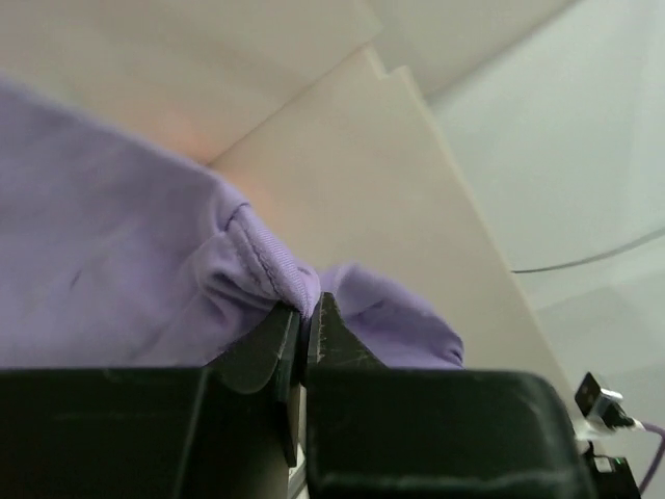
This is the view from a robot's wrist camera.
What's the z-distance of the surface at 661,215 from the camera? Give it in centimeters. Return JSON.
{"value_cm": 113.0}
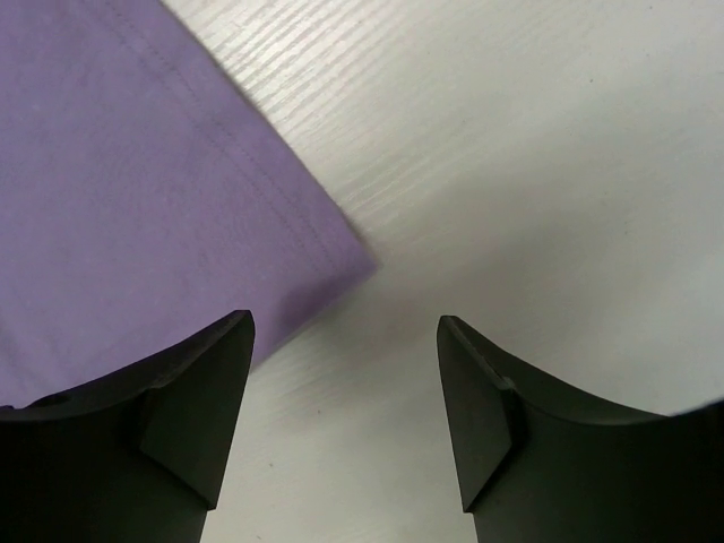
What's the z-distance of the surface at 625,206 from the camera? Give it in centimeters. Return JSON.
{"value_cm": 16.0}
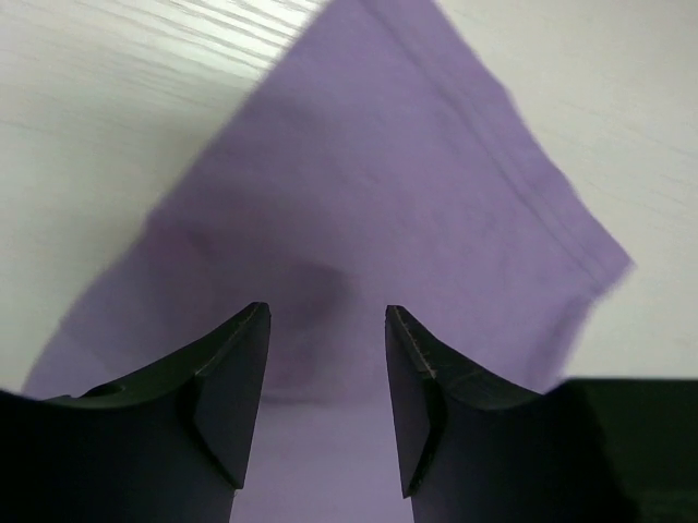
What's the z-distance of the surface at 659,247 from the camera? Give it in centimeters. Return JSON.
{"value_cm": 22.8}
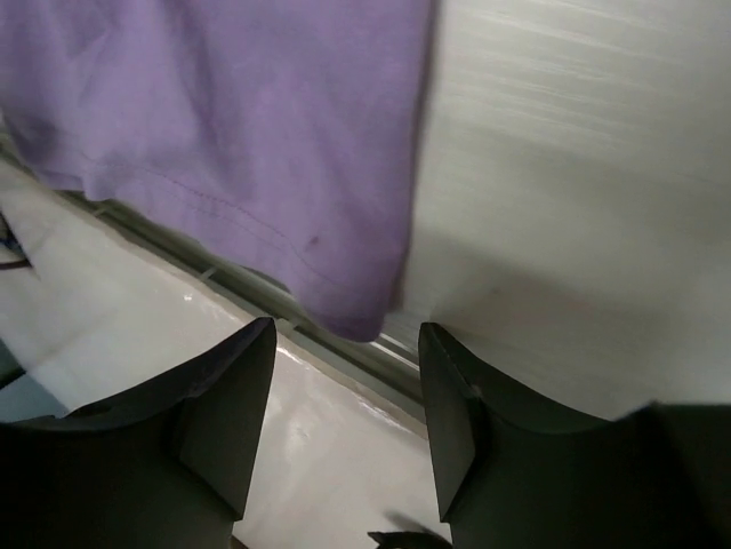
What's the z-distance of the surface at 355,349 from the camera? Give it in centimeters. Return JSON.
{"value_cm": 18.5}
